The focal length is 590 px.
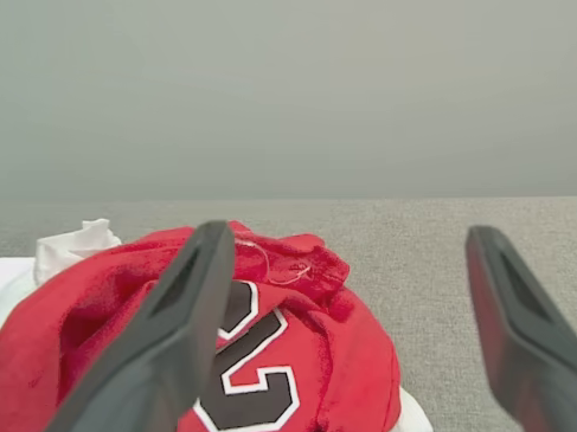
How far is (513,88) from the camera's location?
61.8 centimetres

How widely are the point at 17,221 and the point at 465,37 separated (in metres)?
0.471

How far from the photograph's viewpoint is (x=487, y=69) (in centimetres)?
61.3

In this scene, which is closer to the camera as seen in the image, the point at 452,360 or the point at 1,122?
the point at 452,360

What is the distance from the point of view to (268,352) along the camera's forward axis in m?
0.244

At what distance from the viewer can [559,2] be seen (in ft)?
1.843

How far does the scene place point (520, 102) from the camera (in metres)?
0.625

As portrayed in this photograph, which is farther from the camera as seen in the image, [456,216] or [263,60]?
[263,60]

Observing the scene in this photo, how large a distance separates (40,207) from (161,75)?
0.253m

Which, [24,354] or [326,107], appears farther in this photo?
[326,107]

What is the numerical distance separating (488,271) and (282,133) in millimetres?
629

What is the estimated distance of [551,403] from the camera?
71 millimetres

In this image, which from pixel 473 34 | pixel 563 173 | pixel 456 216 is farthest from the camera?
pixel 563 173

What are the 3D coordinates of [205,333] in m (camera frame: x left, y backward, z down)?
(0.013, -0.093, 0.018)

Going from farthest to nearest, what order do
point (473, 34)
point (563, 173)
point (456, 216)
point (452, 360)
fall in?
1. point (563, 173)
2. point (473, 34)
3. point (456, 216)
4. point (452, 360)

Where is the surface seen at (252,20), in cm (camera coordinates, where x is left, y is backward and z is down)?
(4.0, -64.7, -22.0)

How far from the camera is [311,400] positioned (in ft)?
0.750

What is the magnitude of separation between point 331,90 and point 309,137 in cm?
6.7

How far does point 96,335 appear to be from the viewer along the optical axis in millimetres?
219

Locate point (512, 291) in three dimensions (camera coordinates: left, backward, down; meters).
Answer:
(-0.035, -0.088, 0.012)

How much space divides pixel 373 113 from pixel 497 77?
0.143 metres

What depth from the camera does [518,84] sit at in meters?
0.615

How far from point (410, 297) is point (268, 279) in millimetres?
101
